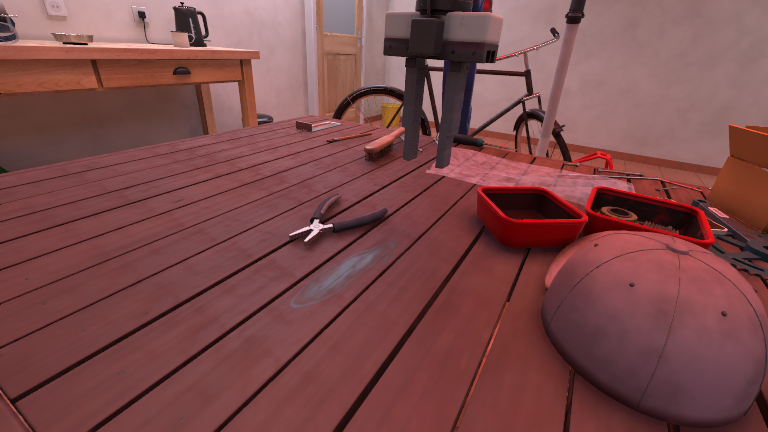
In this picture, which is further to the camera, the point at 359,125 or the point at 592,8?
the point at 592,8

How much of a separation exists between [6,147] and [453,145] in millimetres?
2309

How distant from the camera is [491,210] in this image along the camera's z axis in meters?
0.483

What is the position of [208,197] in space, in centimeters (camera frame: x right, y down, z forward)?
(-28.5, -3.0, 56.1)

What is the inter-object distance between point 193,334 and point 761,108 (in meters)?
4.552

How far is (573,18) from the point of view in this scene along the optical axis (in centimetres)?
113.7

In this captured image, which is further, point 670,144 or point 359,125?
point 670,144

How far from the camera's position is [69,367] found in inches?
10.56

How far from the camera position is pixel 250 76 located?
2.246 metres

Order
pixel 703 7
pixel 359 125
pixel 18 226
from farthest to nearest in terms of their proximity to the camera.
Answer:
pixel 703 7
pixel 359 125
pixel 18 226

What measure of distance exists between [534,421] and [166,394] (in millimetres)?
267

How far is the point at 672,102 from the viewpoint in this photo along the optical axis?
3.321 m

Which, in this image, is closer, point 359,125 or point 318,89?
point 359,125

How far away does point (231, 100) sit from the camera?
2824 millimetres

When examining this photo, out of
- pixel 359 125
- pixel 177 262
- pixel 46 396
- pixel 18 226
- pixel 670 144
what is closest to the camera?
pixel 46 396

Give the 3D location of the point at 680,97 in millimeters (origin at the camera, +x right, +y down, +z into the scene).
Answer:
(2816, -1125, 3279)

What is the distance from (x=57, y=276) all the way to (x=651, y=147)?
447.8 cm

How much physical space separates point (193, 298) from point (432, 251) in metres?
0.277

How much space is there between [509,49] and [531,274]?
4.133 meters

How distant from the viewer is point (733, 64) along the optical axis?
3.026 metres

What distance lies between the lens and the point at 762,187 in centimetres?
55.7

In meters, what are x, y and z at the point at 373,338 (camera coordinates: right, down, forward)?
(-0.009, 0.110, 0.310)

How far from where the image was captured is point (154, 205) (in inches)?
20.56
